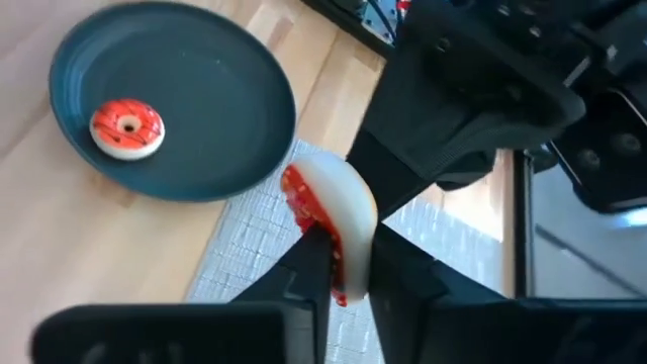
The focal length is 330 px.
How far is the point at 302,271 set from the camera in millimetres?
69

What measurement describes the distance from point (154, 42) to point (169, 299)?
9.01 inches

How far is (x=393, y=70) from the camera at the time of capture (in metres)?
0.107

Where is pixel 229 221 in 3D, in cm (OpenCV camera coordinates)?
(-8.2, 3.4, 28.9)

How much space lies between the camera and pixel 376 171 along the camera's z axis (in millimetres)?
111

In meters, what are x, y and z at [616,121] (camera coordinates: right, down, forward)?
(0.116, -0.024, 0.128)

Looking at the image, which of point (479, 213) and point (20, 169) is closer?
point (20, 169)

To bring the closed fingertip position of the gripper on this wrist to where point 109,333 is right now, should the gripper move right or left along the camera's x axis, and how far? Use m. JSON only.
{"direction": "left", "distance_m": 0.032}

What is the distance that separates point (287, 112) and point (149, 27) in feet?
0.489

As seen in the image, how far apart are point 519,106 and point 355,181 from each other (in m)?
0.057

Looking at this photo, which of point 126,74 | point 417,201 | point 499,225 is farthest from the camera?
point 499,225

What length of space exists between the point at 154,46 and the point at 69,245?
0.612 feet

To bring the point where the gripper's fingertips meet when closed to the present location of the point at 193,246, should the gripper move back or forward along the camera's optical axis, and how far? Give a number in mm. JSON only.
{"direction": "forward", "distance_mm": 161}

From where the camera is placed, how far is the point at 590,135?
136 mm

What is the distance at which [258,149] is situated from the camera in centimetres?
31.7

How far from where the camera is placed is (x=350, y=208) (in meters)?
0.095

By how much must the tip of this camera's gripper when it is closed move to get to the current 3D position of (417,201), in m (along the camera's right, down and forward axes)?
(0.104, 0.004, 0.290)

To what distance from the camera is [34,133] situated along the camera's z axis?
24.3 cm

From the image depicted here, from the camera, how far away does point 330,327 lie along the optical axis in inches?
11.84

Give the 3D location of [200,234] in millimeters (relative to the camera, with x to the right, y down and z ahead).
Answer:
(-102, 43, 275)

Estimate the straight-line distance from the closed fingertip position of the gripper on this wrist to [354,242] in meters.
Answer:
0.015

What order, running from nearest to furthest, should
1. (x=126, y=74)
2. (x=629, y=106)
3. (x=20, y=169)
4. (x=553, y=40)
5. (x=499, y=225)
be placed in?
1. (x=553, y=40)
2. (x=629, y=106)
3. (x=20, y=169)
4. (x=126, y=74)
5. (x=499, y=225)

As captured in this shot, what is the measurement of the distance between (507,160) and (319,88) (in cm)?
33.5

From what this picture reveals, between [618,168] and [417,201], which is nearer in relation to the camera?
[618,168]

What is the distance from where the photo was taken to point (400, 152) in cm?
10.9

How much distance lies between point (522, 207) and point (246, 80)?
0.429 metres

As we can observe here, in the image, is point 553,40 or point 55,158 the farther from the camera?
point 55,158
